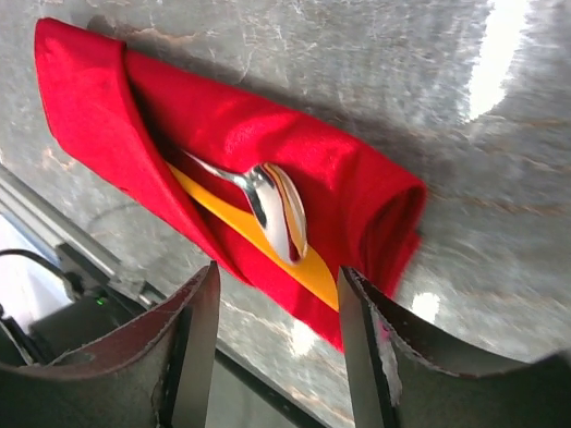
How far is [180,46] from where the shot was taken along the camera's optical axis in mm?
199

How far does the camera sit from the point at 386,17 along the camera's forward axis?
13.1 centimetres

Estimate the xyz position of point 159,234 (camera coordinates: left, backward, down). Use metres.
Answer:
(0.083, -0.281, 0.014)

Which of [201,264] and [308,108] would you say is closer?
[308,108]

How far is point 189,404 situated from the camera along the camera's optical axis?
0.328 ft

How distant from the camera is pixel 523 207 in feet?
0.407

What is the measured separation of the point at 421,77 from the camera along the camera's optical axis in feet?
0.427

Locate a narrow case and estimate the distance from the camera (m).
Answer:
(222,139), 0.176 m

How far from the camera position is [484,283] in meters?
0.141

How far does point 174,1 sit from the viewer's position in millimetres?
190

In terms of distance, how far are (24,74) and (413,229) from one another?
338mm

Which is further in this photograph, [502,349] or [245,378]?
[245,378]

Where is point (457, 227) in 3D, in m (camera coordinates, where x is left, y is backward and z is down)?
(-0.057, -0.140, 0.004)

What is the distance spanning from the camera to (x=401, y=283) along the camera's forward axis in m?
0.164

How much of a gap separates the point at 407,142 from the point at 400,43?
31 millimetres

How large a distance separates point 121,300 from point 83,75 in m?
0.199

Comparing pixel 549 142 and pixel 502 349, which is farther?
pixel 502 349

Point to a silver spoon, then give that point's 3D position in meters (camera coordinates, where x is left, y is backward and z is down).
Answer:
[281, 221], at (0.001, -0.165, 0.003)

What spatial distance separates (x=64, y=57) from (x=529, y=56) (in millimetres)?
221

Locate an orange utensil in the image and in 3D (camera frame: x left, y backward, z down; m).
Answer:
(266, 252), at (0.008, -0.180, 0.016)
